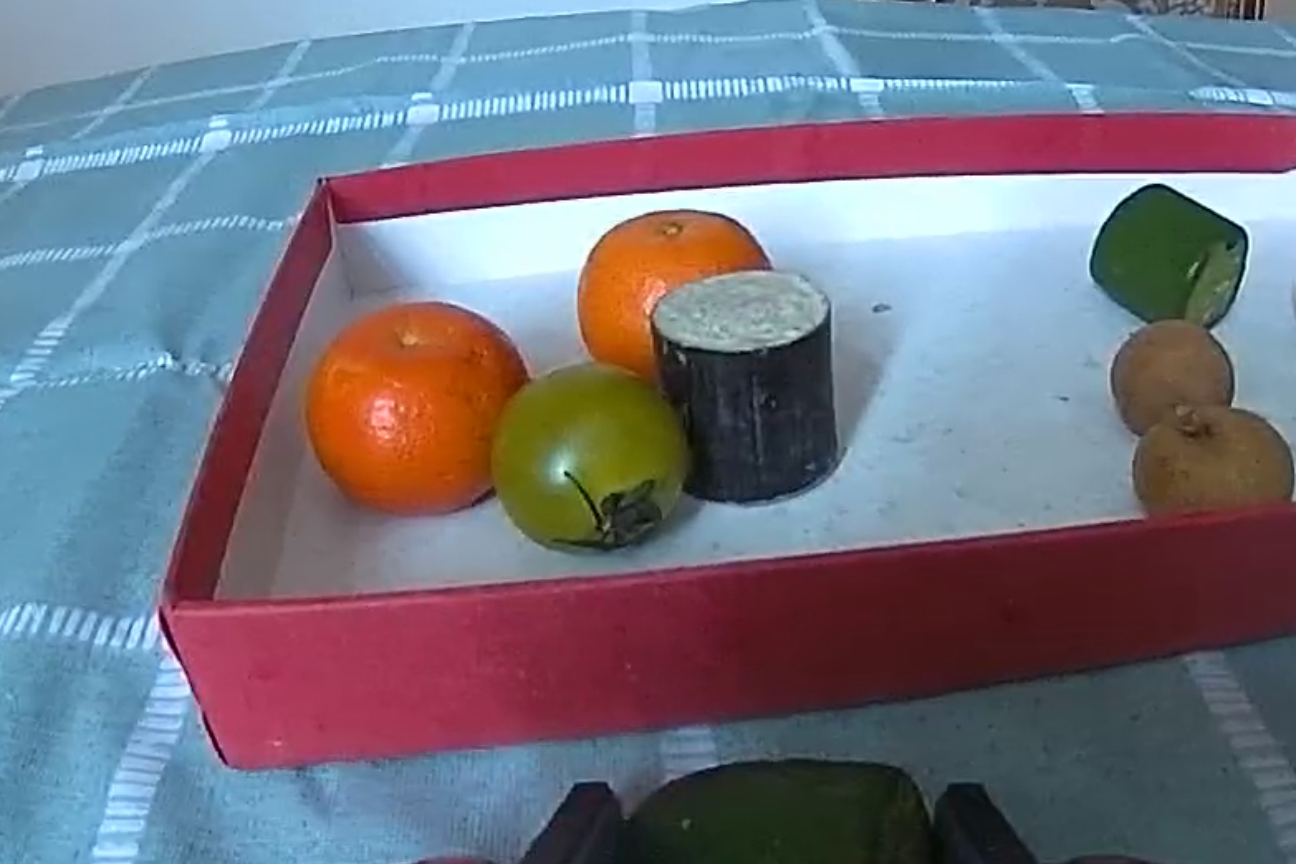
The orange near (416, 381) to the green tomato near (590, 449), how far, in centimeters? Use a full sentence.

In the real scene, the orange near (416, 381) and the green tomato near (590, 449) are separated by 3.9 cm, point to point.

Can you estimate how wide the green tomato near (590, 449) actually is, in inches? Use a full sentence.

The green tomato near (590, 449) has a width of 1.3 in.

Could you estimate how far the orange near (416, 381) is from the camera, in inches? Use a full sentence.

In camera coordinates, the orange near (416, 381) has a depth of 8.7 in.

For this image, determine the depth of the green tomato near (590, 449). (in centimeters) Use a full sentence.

From the viewpoint of this photo, the green tomato near (590, 449) is 20.8 cm away.

